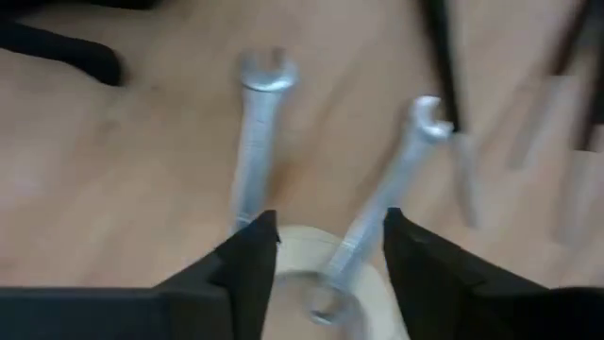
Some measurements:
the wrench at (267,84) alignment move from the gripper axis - left 3 cm; up 4 cm
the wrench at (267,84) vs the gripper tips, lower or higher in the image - higher
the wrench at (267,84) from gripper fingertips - 8 cm
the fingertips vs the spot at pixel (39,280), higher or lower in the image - higher
